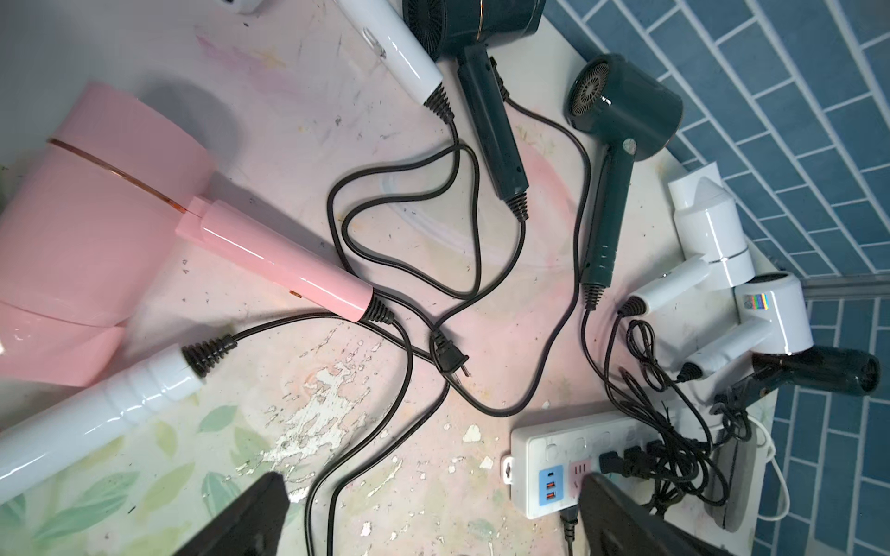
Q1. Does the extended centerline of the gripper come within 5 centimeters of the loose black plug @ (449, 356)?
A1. no

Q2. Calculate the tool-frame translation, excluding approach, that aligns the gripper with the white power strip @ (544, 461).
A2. right: 0.113 meters; down: 0.197 meters

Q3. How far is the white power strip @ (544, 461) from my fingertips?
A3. ~0.273 meters

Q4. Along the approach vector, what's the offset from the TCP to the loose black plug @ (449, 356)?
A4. ~0.173 meters

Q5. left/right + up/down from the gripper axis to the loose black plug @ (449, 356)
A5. right: 0.014 meters; down: 0.089 meters

